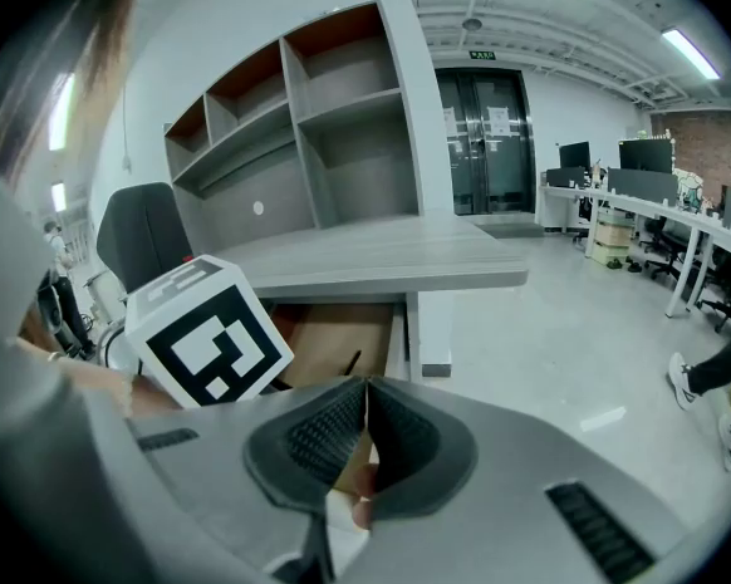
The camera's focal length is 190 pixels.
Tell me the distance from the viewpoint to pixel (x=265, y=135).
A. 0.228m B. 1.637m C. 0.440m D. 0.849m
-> C
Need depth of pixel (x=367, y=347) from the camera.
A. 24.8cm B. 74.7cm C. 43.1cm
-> A
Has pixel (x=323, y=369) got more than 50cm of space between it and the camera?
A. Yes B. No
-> B
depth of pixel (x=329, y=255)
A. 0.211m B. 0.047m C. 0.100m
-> A
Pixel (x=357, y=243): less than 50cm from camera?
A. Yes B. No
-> A
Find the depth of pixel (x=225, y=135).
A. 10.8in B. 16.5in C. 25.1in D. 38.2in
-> B
